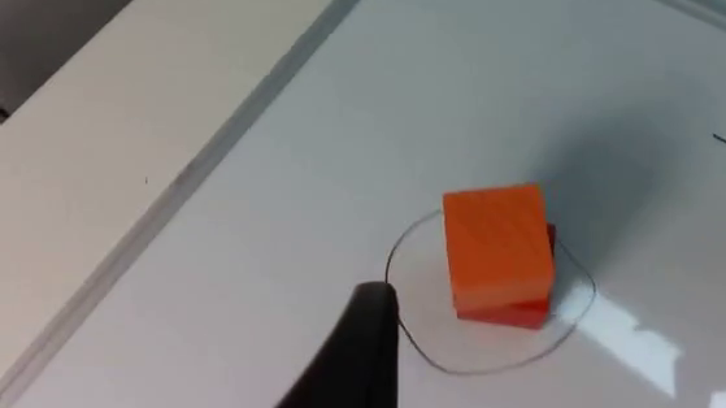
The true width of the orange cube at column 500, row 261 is 1.9in.
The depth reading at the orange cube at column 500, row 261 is 14.9in.
